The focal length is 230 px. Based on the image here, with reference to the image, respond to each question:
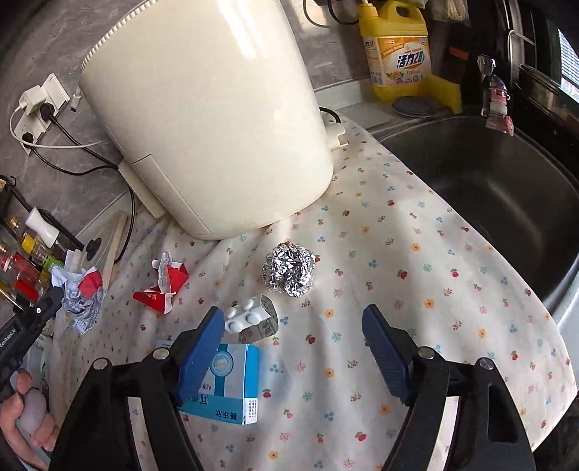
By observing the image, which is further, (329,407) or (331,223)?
(331,223)

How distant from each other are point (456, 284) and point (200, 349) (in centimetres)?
17.2

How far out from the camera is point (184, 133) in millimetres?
152

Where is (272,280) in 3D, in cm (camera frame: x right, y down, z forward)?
(-1.4, 3.5, 17.8)

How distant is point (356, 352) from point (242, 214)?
16.2cm

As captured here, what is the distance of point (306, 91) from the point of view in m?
0.175

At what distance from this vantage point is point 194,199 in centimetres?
20.1

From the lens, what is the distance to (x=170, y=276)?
22.2 cm

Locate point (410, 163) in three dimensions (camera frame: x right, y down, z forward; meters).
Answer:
(0.206, -0.125, 0.342)

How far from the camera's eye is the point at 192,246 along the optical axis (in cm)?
27.1

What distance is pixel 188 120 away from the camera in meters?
0.145

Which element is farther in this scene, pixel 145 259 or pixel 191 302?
pixel 145 259

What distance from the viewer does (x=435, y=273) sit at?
0.146 m

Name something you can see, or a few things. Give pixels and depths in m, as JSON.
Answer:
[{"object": "torn red wrapper", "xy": [162, 285], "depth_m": 0.215}, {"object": "cream appliance", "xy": [209, 113], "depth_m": 0.146}, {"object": "blue medicine box", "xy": [225, 387], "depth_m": 0.136}, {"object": "foil ball", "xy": [290, 269], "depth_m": 0.174}, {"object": "pill blister", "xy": [250, 318], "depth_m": 0.164}]

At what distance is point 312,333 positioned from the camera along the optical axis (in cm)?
16.6

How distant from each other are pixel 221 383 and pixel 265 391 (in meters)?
0.034

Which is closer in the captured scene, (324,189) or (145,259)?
(324,189)

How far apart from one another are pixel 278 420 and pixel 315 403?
3.2cm
